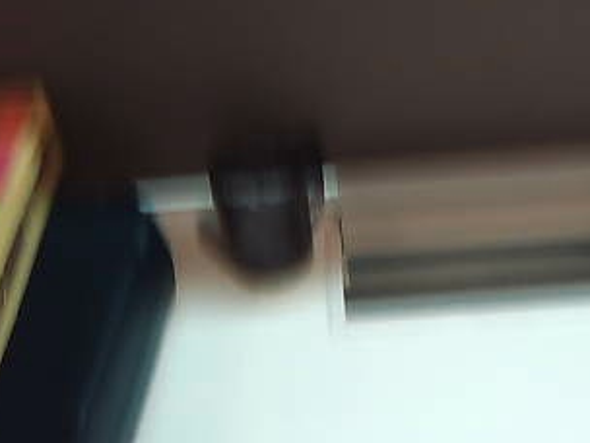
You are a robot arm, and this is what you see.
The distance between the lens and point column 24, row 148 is 0.663m.
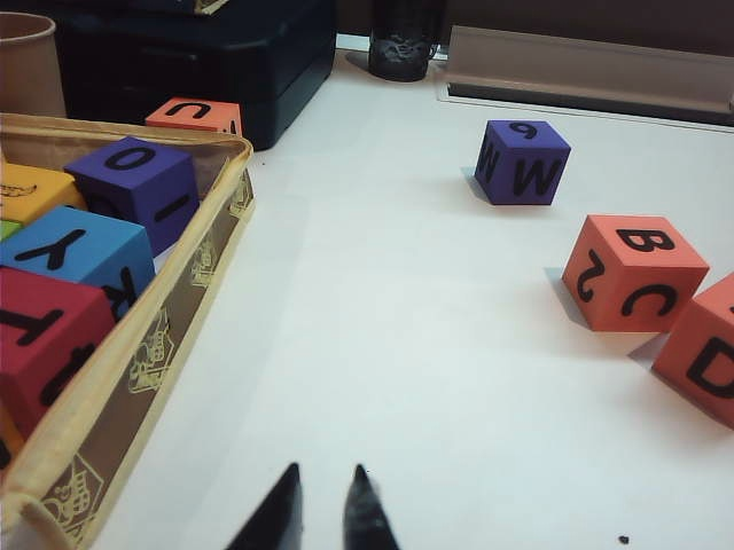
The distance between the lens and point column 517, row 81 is 0.661m.
